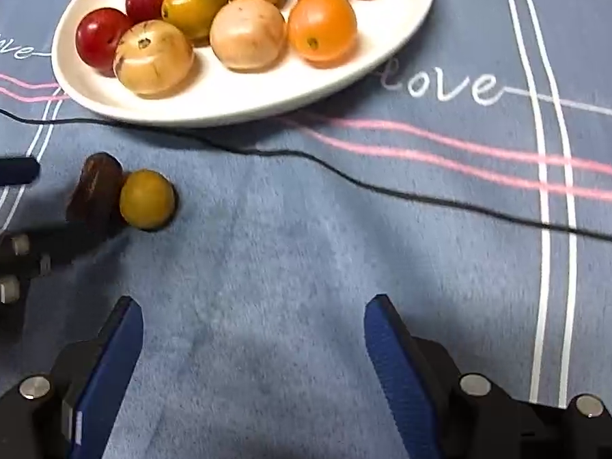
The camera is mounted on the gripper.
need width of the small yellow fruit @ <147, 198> Approximately 28 mm.
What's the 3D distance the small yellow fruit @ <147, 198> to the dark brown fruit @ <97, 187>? Approximately 24 mm.
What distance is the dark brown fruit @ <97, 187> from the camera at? Approximately 184 mm.
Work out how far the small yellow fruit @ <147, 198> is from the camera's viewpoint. Approximately 189 mm.
